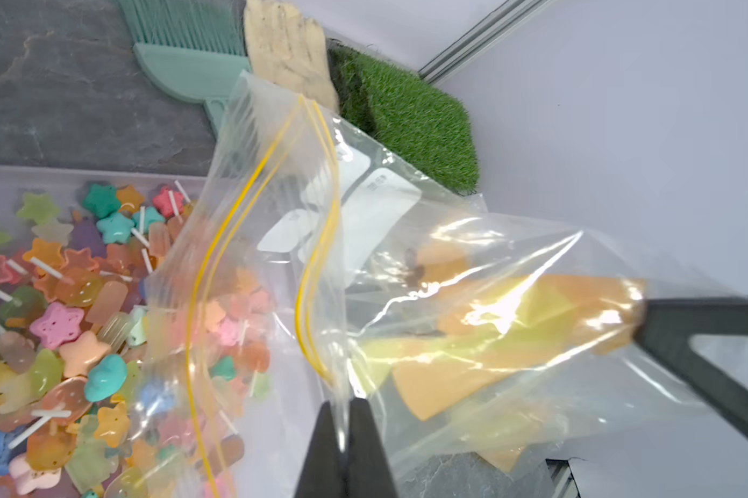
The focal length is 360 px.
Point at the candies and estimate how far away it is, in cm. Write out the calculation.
Pixel: (56, 323)
Edges: (45, 311), (73, 339)
Size in the image = √((73 - 45)² + (339 - 311)²) = 40 px
Actual size ≈ 2.3 cm
Depth = focal length · actual size / size in the image = 360 · 2.3 / 40 = 20.7 cm
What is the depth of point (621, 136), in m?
0.550
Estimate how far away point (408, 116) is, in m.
0.535
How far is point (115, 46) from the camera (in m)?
0.321
